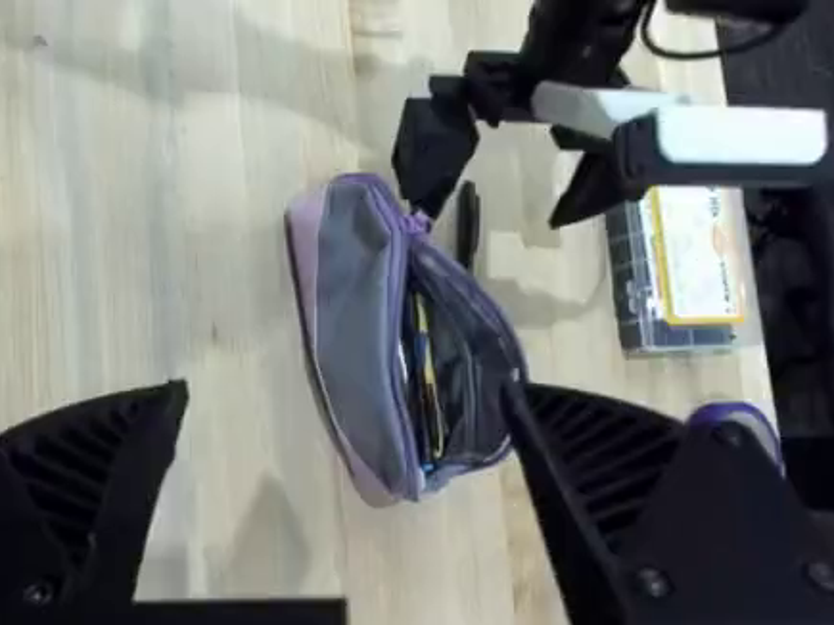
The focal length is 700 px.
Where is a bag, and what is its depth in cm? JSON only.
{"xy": [451, 355], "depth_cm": 47.9}
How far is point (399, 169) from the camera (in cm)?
46.6
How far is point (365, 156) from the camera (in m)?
0.528
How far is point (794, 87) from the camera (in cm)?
207.7
